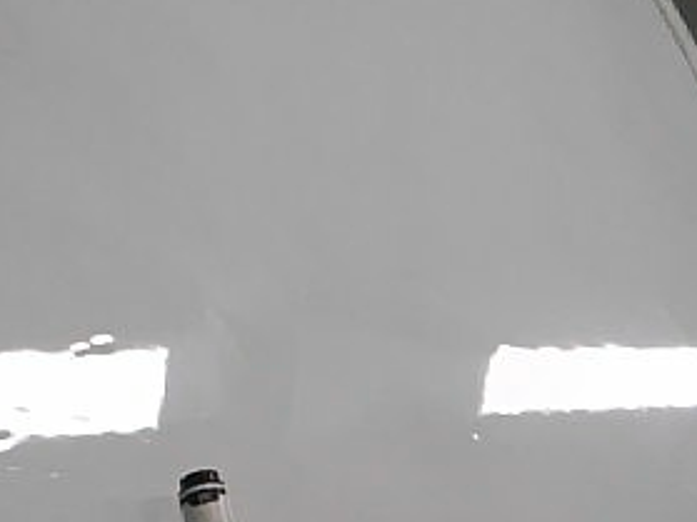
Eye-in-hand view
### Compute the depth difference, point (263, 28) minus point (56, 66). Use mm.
Roughly 85mm.

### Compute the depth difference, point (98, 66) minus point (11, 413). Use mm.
Roughly 101mm.

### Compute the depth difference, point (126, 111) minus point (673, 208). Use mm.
Roughly -198mm.

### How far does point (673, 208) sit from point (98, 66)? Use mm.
Best guess: 347mm.

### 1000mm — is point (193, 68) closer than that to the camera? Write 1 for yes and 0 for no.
1

